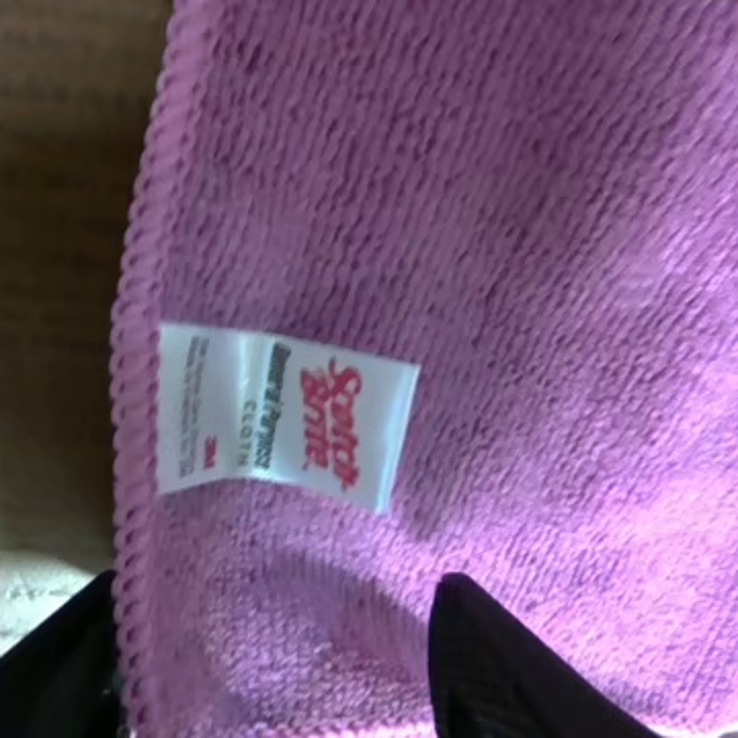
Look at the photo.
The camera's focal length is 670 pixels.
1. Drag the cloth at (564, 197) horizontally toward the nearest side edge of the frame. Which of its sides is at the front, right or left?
Right.
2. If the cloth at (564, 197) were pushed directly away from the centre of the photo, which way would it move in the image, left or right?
Right.
